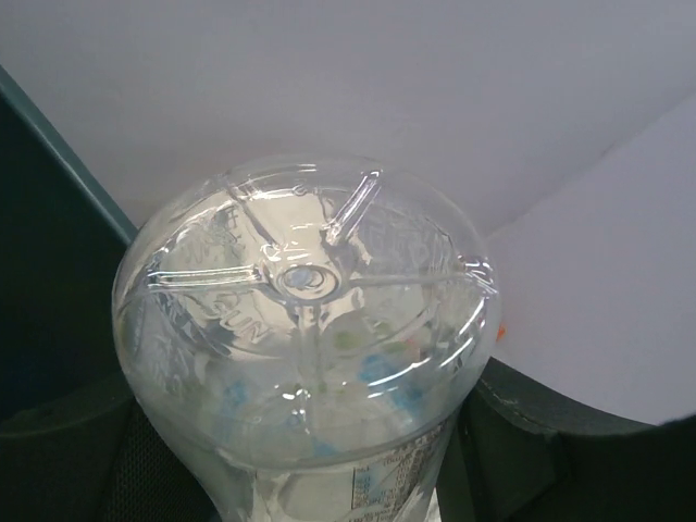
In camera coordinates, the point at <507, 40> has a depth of 0.490 metres.
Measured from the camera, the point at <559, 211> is 0.947 metres away.
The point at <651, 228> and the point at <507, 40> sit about 0.539 metres from each other.
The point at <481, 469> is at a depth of 0.085 metres.
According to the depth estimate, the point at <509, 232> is 1.021 metres from the camera.
